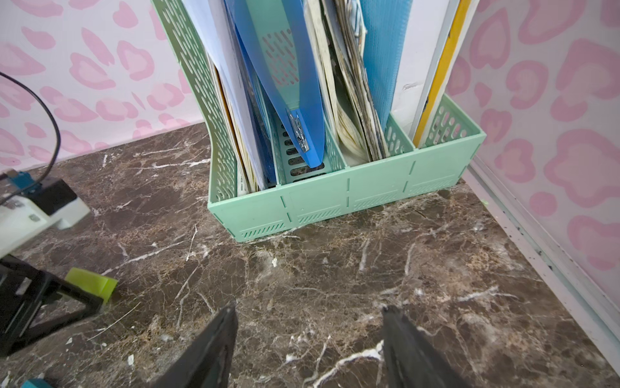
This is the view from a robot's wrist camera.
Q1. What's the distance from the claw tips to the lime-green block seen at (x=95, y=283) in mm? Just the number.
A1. 323

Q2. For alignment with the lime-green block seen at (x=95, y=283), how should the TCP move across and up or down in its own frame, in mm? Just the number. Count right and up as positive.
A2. [-267, -126]

